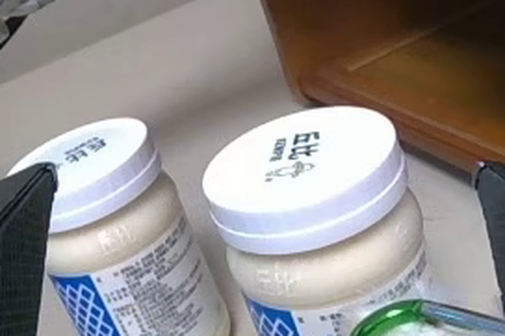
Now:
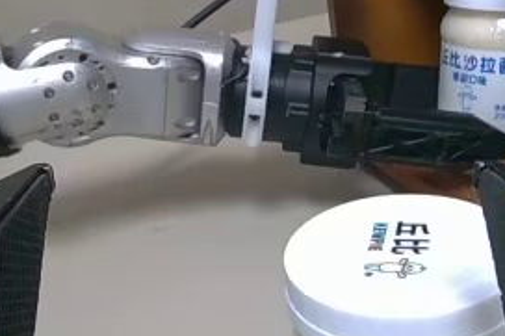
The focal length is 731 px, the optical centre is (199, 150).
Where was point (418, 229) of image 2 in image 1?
[311, 136]
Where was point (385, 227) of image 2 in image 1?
[284, 141]
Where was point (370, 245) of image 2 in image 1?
[271, 157]
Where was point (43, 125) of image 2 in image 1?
moved
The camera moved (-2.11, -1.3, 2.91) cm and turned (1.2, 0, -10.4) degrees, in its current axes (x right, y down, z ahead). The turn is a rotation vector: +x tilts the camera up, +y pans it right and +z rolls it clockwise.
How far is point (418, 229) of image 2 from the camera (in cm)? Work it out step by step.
Same point in image 1: (311, 136)
Lens distortion: small
With the camera's turn undone = (311, 136) rotated by (-1.2, 0, 10.4) degrees = (310, 172)
Disparity in x = 310 − 418 = -108 px
Pixels from centre = 310 − 199 = 111 px
Depth = (focal length × move right − pixels from centre × move ahead) ÷ disparity = (731 × (-2.11) − 111 × 2.91) ÷ (-108) = (-1542.41 − 323.01) ÷ (-108) = -1865.42 ÷ (-108) = 17.3 cm
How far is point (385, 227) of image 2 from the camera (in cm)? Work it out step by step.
Same point in image 1: (284, 141)
Lens distortion: small
With the camera's turn undone = (284, 141) rotated by (-1.2, 0, 10.4) degrees = (283, 172)
Disparity in x = 283 − 385 = -102 px
Pixels from centre = 283 − 199 = 84 px
Depth = (focal length × move right − pixels from centre × move ahead) ÷ disparity = (731 × (-2.11) − 84 × 2.91) ÷ (-102) = (-1542.41 − 244.44) ÷ (-102) = -1786.85 ÷ (-102) = 17.5 cm
